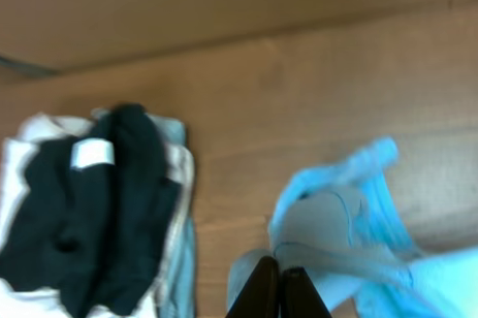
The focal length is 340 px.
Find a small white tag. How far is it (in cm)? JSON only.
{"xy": [92, 152], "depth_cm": 34.4}
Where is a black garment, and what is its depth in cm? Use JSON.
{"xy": [86, 241], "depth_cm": 30.2}
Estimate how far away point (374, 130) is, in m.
0.42
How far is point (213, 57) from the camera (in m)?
0.50
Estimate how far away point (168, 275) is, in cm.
40.0
